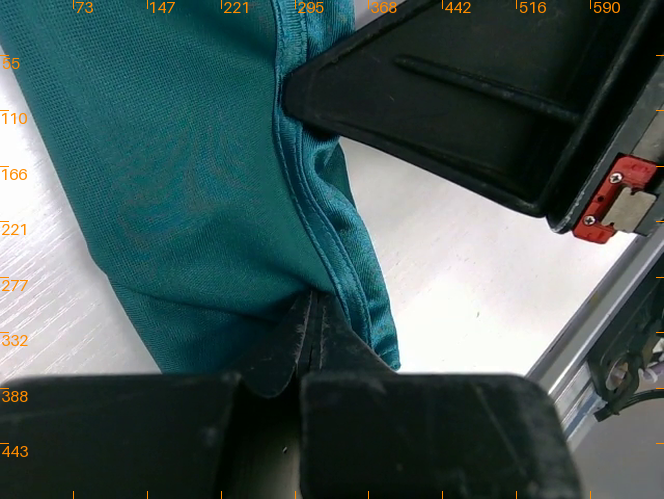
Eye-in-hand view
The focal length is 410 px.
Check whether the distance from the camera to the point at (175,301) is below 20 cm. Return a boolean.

True

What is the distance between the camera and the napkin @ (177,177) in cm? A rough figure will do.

11

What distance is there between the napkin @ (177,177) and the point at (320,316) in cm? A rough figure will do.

6

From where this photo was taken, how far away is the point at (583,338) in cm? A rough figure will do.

29

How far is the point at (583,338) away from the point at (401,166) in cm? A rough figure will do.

22

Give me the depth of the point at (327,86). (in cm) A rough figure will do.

12

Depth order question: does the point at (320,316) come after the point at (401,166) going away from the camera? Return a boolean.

False

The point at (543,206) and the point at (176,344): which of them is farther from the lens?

point at (176,344)

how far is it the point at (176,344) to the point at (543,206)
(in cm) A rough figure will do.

11

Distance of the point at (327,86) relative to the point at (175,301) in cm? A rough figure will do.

8

